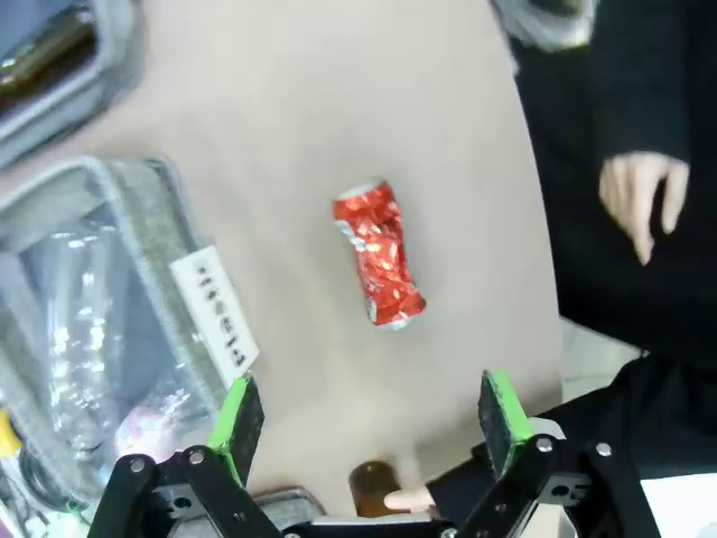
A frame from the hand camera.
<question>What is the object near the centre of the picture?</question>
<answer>A crushed red can</answer>
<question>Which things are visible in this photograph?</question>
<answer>A crushed red can, grey bins, clear plastic bottles, a white label, a brown object, human hands and black gripper jaws with green pads are visible on or around a table.</answer>
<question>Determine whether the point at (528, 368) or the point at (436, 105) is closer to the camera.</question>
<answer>The point at (436, 105).</answer>
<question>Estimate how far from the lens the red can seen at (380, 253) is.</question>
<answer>0.339 m.</answer>
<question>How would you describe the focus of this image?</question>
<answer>Somewhat soft and blurry</answer>
